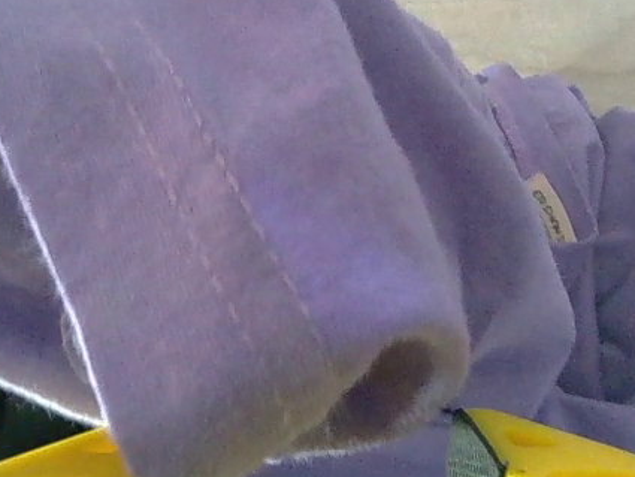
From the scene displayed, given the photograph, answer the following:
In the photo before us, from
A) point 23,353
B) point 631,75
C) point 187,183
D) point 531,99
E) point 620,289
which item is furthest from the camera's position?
point 631,75

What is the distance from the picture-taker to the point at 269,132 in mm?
65

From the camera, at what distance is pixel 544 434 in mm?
80

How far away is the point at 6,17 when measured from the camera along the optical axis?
0.213 feet

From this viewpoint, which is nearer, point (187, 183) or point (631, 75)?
point (187, 183)

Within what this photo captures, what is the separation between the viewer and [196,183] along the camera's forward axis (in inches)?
2.41

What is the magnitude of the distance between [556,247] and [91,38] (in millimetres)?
230

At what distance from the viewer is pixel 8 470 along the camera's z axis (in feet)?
0.235

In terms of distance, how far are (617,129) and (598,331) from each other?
0.094 meters

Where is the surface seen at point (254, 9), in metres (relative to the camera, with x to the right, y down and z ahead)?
(-0.008, -0.028, 0.072)

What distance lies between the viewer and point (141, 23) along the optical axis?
7.0 cm

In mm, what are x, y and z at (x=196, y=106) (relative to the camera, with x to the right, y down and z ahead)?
(-14, -15, 65)

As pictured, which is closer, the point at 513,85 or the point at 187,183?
the point at 187,183

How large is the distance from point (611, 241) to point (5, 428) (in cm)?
41.0

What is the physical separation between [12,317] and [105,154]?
1.71 inches

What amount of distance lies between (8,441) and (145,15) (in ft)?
1.435

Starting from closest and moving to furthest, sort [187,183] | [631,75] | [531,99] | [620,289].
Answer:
[187,183] → [620,289] → [531,99] → [631,75]

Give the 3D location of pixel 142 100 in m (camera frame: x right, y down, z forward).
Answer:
(-0.019, -0.015, 0.064)

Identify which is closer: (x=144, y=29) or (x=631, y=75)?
(x=144, y=29)

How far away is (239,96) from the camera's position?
2.62 inches

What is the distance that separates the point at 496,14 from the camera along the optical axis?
1.305ft

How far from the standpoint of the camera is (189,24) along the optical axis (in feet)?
0.233
